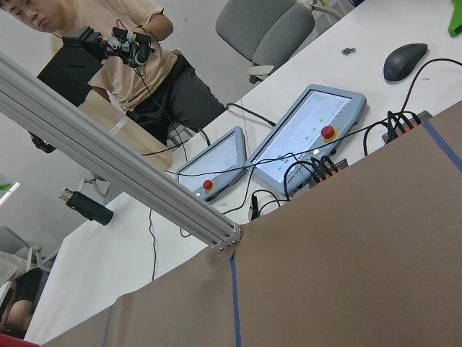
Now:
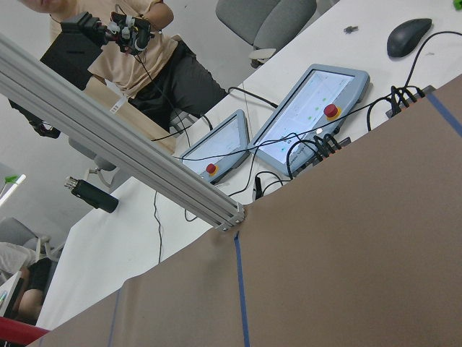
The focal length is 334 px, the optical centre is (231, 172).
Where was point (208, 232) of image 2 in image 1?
[204, 251]
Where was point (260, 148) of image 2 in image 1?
[257, 166]
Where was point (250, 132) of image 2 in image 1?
[247, 150]
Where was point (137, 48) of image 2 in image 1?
[137, 62]
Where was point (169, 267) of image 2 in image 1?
[163, 284]
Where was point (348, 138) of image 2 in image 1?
[344, 160]
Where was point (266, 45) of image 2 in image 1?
[264, 61]
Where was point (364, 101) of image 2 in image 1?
[360, 124]
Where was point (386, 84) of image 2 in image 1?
[382, 108]
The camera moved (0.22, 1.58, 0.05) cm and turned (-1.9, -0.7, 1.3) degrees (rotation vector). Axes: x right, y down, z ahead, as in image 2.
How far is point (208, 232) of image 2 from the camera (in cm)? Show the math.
Same point in image 1: (204, 251)
Lens distortion: small
With the camera's turn undone = (204, 251) rotated by (1.9, 0.7, -1.3) degrees = (210, 240)
Parallax in y = 240 − 232 = 8 px, too small to triangulate
Depth ≈ 70.5 cm
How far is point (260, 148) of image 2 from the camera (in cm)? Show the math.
Same point in image 1: (257, 166)
Lens distortion: small
With the camera's turn undone = (257, 166) rotated by (1.9, 0.7, -1.3) degrees = (261, 154)
Parallax in y = 154 − 148 = 6 px, too small to triangulate
Depth ≈ 87.1 cm
